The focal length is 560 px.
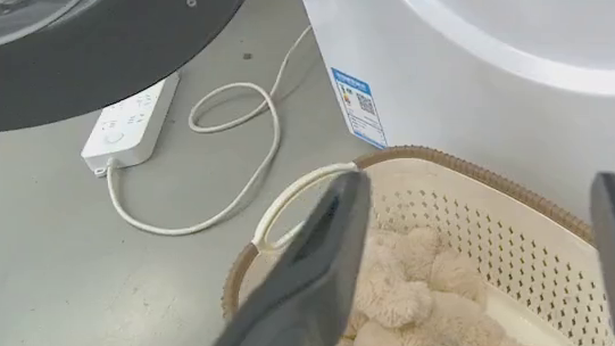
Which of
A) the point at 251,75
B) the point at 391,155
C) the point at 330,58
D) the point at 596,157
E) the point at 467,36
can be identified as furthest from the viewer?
the point at 251,75

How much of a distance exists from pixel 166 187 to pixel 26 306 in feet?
0.706

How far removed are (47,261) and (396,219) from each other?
1.605 feet

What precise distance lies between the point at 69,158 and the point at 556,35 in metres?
0.818

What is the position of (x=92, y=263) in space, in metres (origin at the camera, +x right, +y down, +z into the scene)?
(-0.261, 0.113, 0.798)

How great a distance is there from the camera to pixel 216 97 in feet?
3.302

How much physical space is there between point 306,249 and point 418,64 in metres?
0.470

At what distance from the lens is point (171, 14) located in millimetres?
519

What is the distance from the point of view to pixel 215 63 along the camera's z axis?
1.095 metres

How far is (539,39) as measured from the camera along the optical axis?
0.414 m

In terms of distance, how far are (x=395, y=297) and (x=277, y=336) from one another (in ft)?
1.223

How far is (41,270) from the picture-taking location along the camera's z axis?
820mm

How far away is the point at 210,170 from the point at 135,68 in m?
0.331

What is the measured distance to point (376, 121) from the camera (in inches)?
26.95

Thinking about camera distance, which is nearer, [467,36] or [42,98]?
[467,36]

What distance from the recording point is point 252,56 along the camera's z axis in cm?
107.5

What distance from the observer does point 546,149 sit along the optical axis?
1.519 ft

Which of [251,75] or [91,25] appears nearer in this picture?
[91,25]

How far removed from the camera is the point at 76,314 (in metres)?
0.741

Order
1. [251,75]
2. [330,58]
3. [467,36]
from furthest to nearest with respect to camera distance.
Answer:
[251,75] → [330,58] → [467,36]

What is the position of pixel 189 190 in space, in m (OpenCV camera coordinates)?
(-0.157, 0.023, 0.846)

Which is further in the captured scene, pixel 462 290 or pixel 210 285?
pixel 210 285

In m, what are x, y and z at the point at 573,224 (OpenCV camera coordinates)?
(0.204, 0.042, 0.405)
